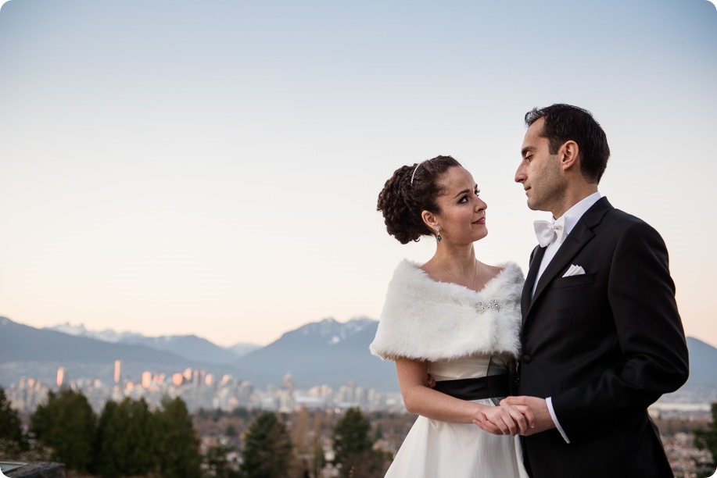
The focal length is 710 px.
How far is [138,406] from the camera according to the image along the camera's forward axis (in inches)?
1820

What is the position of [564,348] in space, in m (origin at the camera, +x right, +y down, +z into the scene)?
(0.86, 0.46, 2.97)

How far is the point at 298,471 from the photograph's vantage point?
55.5 m

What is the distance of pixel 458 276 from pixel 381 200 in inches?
28.7

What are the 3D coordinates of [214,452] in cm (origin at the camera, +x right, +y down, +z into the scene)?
(-1054, 1566, 5175)

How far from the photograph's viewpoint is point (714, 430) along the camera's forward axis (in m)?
29.8

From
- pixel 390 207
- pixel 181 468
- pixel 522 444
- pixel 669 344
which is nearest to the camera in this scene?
pixel 669 344

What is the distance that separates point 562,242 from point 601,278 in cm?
32

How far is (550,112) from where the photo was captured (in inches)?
134

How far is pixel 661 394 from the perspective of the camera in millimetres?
2678

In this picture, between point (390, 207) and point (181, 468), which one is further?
point (181, 468)

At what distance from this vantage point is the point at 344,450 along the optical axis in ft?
175

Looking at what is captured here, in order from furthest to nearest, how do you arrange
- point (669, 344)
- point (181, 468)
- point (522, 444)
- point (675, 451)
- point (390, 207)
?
point (181, 468)
point (675, 451)
point (390, 207)
point (522, 444)
point (669, 344)

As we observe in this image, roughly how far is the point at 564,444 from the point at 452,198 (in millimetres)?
1475

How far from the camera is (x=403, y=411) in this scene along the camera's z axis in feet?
259

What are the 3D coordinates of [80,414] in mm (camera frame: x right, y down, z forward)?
(-17296, 10907, 43906)

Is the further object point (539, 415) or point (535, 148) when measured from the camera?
point (535, 148)

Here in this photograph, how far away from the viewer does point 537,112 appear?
3496 millimetres

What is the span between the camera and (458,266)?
13.1 feet

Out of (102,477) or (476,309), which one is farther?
(102,477)

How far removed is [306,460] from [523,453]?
60.7 metres

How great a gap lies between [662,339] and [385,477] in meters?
1.60

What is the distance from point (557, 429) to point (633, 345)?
1.70ft
